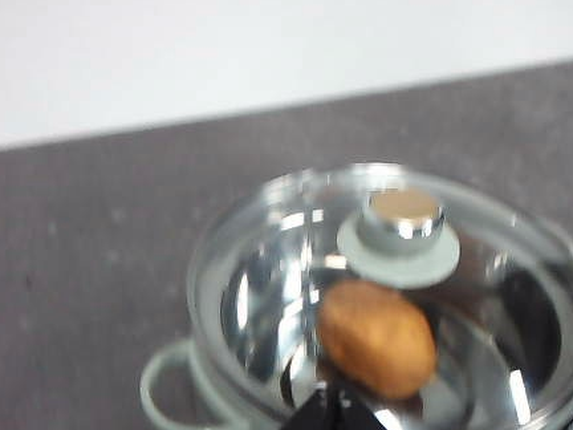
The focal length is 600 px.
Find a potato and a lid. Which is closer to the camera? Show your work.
Potato: at (374, 335), depth ≈ 37.1 cm
Lid: at (492, 278), depth ≈ 42.4 cm
Compare the depths: 37.1 < 42.4
Answer: potato
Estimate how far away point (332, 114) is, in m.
0.827
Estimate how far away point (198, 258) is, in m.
0.361
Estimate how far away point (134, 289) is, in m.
0.550
